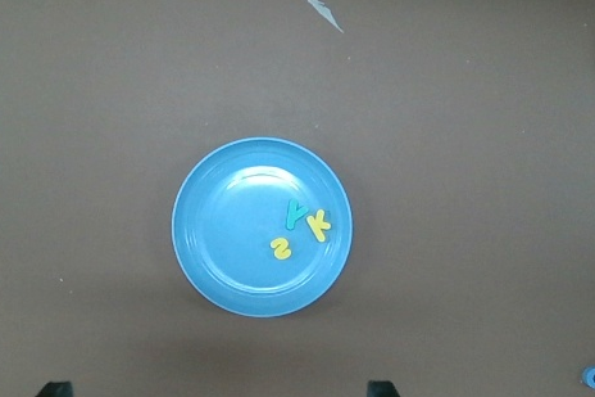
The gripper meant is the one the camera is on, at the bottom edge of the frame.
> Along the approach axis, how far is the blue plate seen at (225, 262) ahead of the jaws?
Around 395 mm forward.
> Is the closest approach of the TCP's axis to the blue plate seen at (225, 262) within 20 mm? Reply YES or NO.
NO
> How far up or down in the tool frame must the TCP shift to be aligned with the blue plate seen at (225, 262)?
Move the gripper 39 mm down.
